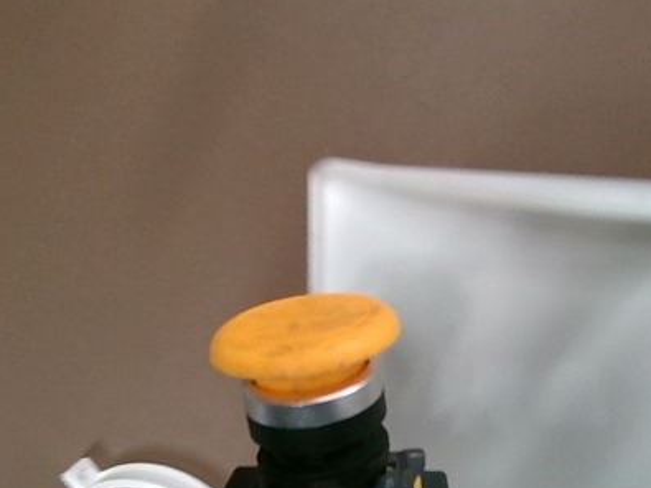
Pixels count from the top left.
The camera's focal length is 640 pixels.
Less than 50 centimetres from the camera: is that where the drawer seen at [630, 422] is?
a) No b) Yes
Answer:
b)
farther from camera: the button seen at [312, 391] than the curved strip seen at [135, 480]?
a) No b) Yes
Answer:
a)
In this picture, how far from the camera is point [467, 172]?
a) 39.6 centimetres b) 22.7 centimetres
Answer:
a)
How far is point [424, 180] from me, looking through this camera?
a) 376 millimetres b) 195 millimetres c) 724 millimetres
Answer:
b)
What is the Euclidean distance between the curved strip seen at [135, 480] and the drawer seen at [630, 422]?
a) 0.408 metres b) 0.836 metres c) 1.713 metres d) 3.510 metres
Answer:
a)
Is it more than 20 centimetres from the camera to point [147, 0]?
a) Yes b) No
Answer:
a)
